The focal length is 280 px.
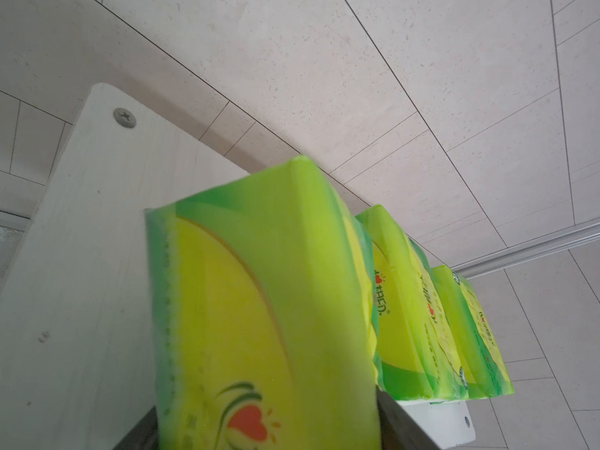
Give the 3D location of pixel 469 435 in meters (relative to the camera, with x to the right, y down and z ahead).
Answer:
(0.222, 0.259, 0.364)

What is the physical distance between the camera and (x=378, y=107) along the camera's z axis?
344 millimetres

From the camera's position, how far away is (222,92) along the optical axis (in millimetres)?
284

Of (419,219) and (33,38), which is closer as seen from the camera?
(33,38)

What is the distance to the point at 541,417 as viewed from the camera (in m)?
0.618

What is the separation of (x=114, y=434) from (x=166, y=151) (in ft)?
0.459

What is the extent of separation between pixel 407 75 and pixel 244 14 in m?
0.182

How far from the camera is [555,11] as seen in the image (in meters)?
0.287

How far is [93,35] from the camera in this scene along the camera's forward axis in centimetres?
22.4

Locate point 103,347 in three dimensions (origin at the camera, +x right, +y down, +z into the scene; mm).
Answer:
(-81, 47, 104)

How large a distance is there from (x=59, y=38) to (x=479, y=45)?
1.262 feet

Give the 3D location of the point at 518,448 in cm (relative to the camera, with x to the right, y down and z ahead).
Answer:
(48.5, 46.8, 62.5)

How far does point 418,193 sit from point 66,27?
47.8cm

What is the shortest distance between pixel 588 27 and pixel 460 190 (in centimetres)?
23.0

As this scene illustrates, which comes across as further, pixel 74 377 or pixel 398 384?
pixel 398 384

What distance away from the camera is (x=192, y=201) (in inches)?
2.87

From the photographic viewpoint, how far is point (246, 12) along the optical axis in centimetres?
23.4

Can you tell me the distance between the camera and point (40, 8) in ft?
0.669

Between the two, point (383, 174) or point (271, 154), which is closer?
point (271, 154)

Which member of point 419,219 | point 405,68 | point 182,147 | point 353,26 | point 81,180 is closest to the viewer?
point 81,180

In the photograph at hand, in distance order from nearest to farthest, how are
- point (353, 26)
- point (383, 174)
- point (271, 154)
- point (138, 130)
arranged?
point (138, 130) → point (353, 26) → point (271, 154) → point (383, 174)

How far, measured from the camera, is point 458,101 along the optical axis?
352 mm

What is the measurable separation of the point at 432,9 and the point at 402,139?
5.47 inches
